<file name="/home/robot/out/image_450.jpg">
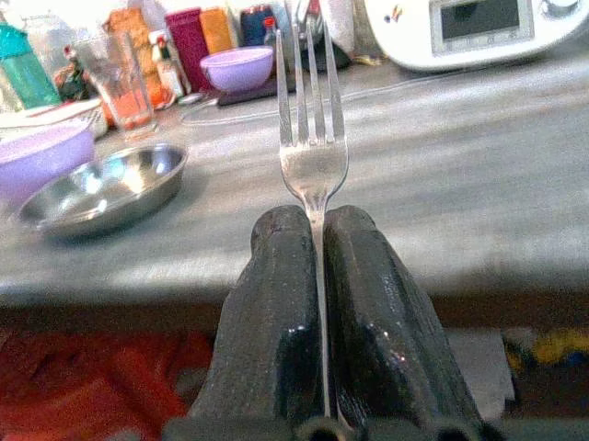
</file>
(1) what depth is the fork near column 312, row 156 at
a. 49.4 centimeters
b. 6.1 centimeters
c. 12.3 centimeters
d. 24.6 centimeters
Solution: c. 12.3 centimeters
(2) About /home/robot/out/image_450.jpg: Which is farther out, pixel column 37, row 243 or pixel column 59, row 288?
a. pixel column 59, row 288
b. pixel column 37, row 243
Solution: b. pixel column 37, row 243
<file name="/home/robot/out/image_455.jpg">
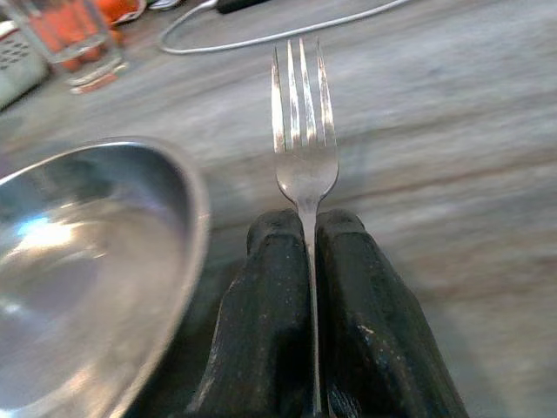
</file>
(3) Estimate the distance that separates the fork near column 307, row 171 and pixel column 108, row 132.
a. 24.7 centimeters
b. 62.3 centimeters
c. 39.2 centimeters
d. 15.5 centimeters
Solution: d. 15.5 centimeters
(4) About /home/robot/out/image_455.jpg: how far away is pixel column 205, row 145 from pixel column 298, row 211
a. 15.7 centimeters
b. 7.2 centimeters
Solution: b. 7.2 centimeters
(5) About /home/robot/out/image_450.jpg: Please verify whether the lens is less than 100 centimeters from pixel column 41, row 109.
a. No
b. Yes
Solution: b. Yes
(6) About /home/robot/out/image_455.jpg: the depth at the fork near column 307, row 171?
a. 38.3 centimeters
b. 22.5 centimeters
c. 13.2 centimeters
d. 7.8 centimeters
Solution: c. 13.2 centimeters
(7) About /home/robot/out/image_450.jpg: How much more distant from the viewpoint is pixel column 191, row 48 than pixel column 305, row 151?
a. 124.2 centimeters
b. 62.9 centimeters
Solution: b. 62.9 centimeters
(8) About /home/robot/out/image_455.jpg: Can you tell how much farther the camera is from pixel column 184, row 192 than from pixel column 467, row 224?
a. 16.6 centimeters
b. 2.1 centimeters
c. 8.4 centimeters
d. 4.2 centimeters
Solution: b. 2.1 centimeters
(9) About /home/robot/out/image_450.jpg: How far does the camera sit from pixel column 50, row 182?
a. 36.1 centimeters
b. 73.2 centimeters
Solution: a. 36.1 centimeters
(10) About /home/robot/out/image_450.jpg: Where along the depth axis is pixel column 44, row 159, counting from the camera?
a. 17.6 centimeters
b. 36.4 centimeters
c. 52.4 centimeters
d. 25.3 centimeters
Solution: b. 36.4 centimeters
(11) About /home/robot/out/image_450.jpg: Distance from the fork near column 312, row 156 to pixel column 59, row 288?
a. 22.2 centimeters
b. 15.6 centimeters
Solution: a. 22.2 centimeters
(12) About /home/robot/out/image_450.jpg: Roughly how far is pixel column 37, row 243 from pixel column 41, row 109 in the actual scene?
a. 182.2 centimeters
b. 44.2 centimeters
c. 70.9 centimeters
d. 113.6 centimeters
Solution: b. 44.2 centimeters
